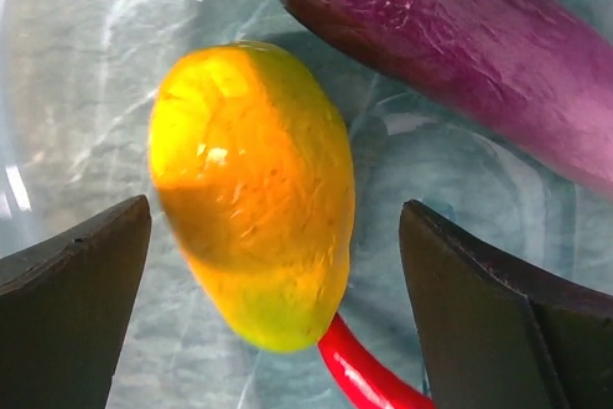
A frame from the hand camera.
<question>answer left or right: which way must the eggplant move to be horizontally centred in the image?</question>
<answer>left</answer>
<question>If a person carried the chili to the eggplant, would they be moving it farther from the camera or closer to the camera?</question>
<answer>closer</answer>
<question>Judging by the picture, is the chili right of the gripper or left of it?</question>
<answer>right</answer>
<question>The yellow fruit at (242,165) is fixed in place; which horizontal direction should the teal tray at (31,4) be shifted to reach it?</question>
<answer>right</answer>
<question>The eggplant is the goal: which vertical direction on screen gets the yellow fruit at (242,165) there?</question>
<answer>up</answer>
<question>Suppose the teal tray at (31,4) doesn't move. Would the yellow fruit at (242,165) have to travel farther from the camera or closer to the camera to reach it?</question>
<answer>farther</answer>
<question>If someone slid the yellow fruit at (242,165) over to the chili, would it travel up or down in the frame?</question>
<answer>down</answer>
